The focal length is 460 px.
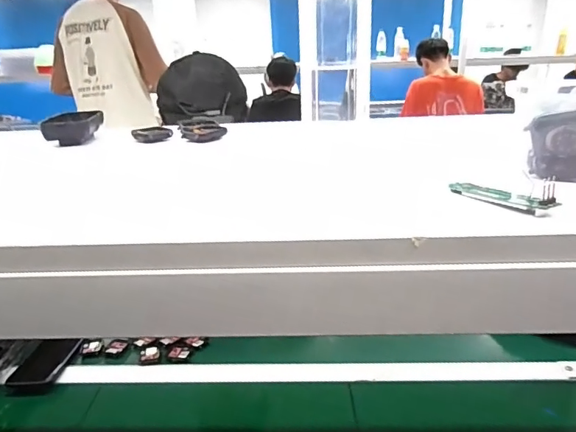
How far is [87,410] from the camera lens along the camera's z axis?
0.721 meters

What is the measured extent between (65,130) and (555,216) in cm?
46.6

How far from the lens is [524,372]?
2.518ft

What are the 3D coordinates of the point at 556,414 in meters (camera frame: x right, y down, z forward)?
(0.443, 0.328, 0.761)

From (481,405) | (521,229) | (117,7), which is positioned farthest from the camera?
(117,7)

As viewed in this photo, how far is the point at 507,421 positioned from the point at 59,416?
71.5cm

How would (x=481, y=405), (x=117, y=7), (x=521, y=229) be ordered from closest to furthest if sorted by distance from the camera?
(x=521, y=229), (x=481, y=405), (x=117, y=7)

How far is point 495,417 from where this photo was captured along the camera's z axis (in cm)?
75.0

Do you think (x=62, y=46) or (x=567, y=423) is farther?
(x=62, y=46)

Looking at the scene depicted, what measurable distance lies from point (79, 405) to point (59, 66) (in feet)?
5.588

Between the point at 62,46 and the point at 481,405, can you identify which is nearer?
the point at 481,405

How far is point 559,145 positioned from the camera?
0.300 m

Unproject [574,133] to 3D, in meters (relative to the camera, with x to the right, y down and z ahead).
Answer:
(0.182, -0.052, 0.293)

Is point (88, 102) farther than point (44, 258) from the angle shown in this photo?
Yes

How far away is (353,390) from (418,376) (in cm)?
12.4

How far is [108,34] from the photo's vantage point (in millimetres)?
1902

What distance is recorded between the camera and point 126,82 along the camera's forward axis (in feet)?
6.532

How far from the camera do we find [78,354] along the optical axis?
829 mm

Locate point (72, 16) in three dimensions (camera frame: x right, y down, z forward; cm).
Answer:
(-90.8, -83.9, 194.2)

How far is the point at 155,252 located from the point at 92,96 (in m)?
1.992

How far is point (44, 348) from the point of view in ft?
2.658

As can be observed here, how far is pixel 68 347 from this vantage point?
82.0 centimetres

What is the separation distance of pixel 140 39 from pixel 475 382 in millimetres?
1853
